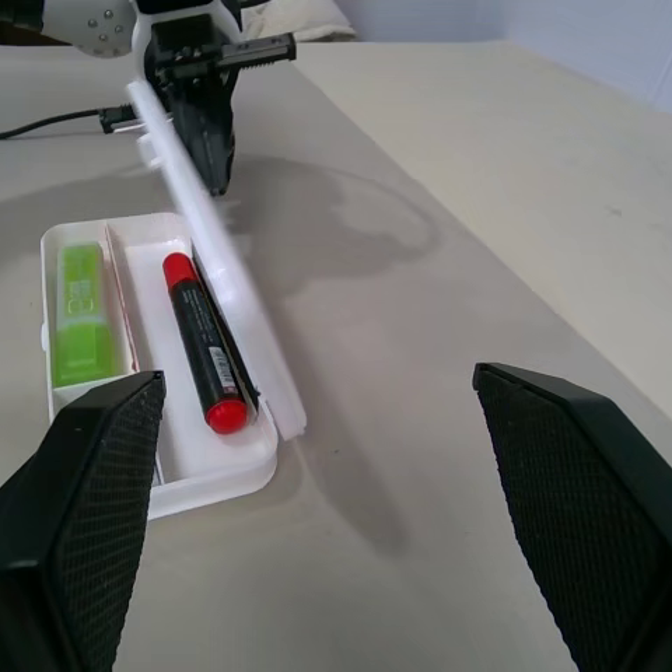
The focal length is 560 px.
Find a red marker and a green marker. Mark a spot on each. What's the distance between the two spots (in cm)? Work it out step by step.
Red marker: pixel (224, 406), depth ≈ 22.1 cm
Green marker: pixel (84, 350), depth ≈ 24.1 cm
Gap across the image ≈ 6.7 cm
Depth gap = 24.1 - 22.1 = 2.0 cm
Straight-line distance = sqrt(gap across the image^2 + depth gap^2) = sqrt(6.7^2 + 2.0^2) = 7.0 cm
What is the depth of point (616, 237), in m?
0.390
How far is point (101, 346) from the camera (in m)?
0.245
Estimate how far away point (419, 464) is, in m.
0.226
